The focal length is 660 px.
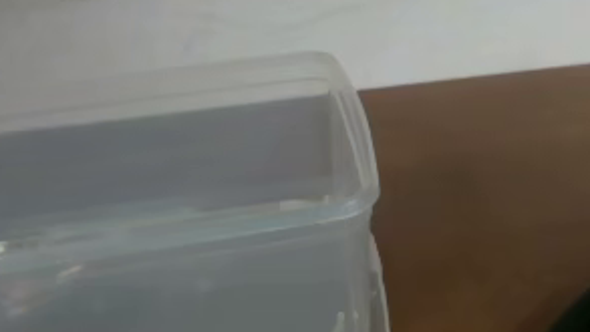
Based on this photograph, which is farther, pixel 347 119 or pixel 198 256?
pixel 347 119

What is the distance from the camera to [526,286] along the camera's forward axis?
361 mm

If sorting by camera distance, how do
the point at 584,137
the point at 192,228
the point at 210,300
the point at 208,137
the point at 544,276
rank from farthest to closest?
the point at 584,137, the point at 208,137, the point at 544,276, the point at 210,300, the point at 192,228

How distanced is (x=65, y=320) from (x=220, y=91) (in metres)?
0.192

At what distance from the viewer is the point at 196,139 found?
0.454 m

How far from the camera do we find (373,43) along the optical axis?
0.605 m

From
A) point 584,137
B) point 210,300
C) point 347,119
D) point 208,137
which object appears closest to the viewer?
point 210,300

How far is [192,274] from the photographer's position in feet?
0.922

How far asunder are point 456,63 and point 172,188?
0.303m

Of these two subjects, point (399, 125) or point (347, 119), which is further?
point (399, 125)

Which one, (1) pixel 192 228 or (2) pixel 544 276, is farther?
(2) pixel 544 276

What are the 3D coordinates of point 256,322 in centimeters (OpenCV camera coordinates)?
(-1.7, 7.3, 30.6)

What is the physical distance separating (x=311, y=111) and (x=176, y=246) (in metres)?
0.194

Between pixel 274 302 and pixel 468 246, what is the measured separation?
0.511ft

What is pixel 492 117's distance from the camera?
547mm

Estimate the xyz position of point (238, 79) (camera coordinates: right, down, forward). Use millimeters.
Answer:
(-35, -56, 435)

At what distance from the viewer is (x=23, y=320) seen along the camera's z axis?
291mm

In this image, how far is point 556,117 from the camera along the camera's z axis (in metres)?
0.533

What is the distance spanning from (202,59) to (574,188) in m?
0.344

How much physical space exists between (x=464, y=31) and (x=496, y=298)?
0.322 metres

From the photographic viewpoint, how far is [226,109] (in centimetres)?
44.3

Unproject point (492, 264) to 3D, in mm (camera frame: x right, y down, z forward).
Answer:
(119, 59, 382)

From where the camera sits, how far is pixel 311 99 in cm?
43.5
